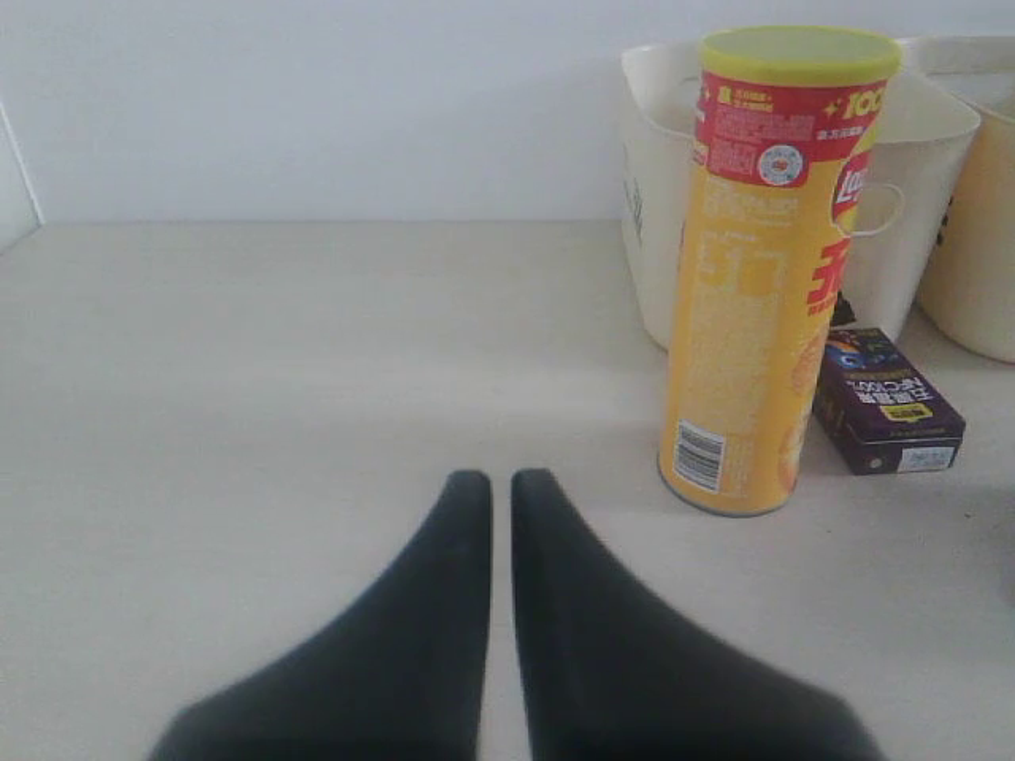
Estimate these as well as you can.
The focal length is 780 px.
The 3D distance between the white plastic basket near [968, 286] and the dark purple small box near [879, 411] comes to 5.6 inches.
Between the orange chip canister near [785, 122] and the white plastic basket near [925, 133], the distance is 9.4 inches.
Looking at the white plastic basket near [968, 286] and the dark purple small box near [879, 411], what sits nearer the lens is the dark purple small box.
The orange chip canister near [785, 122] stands 8.0 inches high.
